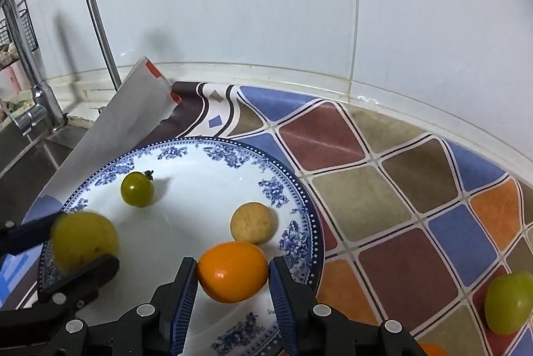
If the robot picked up the orange near column 232, row 271, would it need to carry it left or right to reach the large yellow-green fruit near column 82, row 237?

Left.

With respect to the orange near column 232, row 271, is the green fruit near column 137, row 186 on the right or the left as seen in the photo?

Left.

Which way, left or right, should the blue-and-white plate near column 204, row 177 be dragged across the image to reach the large yellow-green fruit near column 82, row 237?

Left.

Looking at the blue-and-white plate near column 204, row 177, would the orange near column 232, row 271 have to come closer to the camera or go farther from it to end up there?

Farther.

Is the orange near column 232, row 271 under 8 centimetres wide?

Yes.

The green fruit near column 137, row 186 doesn't move, so does the orange near column 232, row 271 have to travel farther from the camera or closer to the camera to get to it?

Farther.

